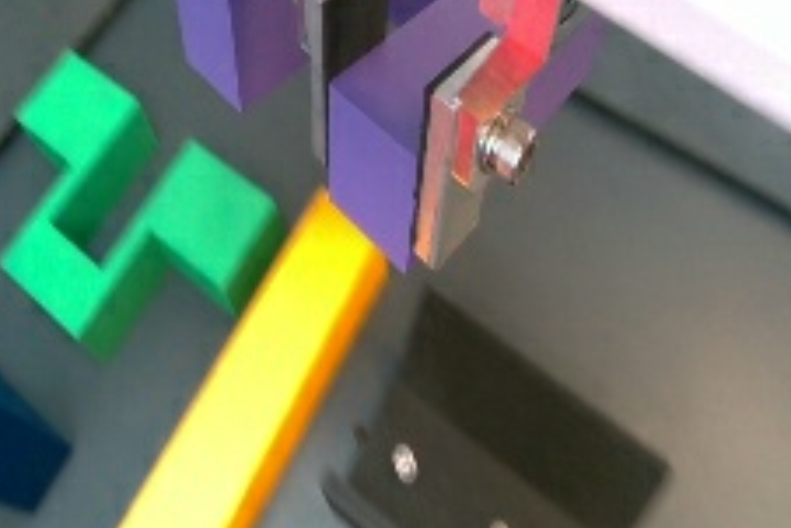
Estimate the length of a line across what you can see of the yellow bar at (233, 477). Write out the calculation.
Physical size ≈ 4.9 cm
Opposite edges: (169, 442), (268, 496)
Size in the image = sqrt((268 - 169)^2 + (496 - 442)^2) = 113 px
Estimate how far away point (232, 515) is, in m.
0.233
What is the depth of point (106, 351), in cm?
29.3
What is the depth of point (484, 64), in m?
0.118
